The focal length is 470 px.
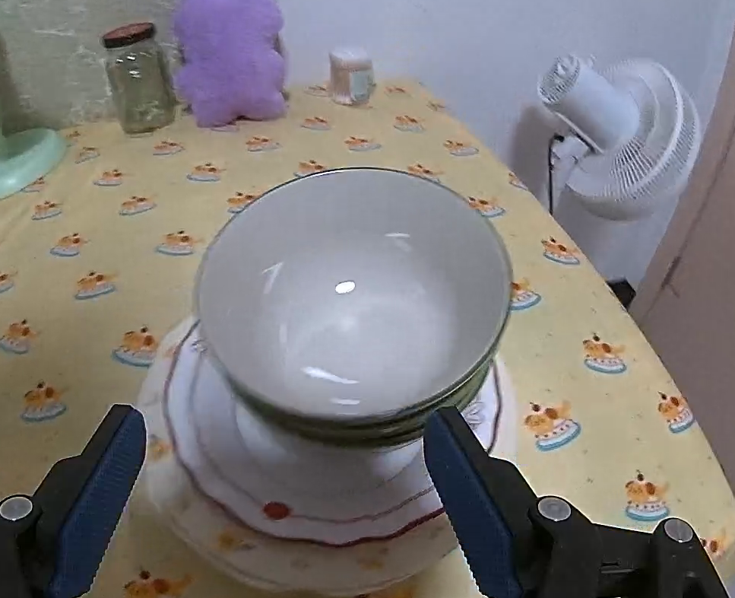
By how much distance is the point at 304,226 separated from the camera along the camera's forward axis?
0.706ft

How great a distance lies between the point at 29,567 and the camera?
54 mm

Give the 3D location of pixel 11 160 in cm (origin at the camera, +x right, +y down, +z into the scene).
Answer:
(-45.5, -18.3, 45.9)

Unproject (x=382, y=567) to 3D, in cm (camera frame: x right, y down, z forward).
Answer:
(1.1, 11.9, 18.5)

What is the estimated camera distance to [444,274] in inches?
8.32

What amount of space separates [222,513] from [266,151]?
412 mm

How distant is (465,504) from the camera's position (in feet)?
0.30

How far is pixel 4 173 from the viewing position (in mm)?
441

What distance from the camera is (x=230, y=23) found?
0.48m

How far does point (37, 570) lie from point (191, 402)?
0.18 meters

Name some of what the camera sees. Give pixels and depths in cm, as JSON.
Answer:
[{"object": "white floor fan", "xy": [622, 136], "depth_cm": 63.1}]

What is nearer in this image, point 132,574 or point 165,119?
point 132,574

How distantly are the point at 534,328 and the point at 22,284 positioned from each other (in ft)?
1.45

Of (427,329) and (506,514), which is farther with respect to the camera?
(427,329)

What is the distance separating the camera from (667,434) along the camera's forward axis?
28.1 centimetres

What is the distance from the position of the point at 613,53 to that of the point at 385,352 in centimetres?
89.6

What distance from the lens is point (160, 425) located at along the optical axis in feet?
0.73

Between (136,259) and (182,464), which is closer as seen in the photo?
(182,464)
